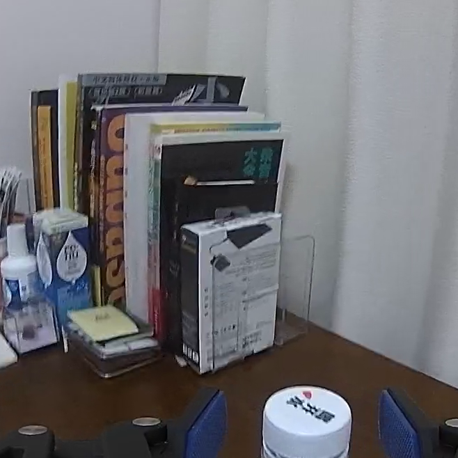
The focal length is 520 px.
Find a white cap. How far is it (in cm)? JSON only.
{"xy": [305, 433], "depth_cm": 15.1}
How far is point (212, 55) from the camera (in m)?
0.71
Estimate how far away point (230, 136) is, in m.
0.53
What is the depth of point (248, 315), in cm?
51.9
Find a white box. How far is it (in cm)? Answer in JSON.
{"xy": [227, 257], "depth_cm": 47.8}
